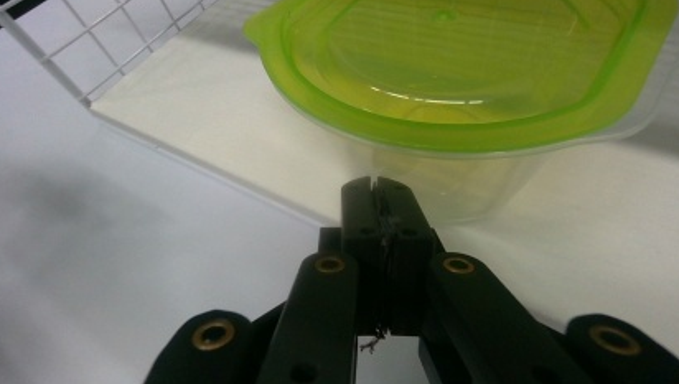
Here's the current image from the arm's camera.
- I'd like to know which is nearer the camera: the spot at pixel (88, 259) or the spot at pixel (638, 98).
- The spot at pixel (638, 98).
- In this photo, does the lime-green lid at pixel (475, 61) lie less than 0.074 m from the point the shot was taken from?
- No.
- What's the length of the vector from the spot at pixel (638, 98) to the lime-green lid at pixel (475, 61)? In meters, please.
- 0.068 m.
- Work out how much farther the spot at pixel (200, 68) lies from the camera than the spot at pixel (144, 360) does. In meters, please.
- 0.077 m.
- Camera distance of the spot at pixel (511, 201)? In meters, please.
- 0.134 m.
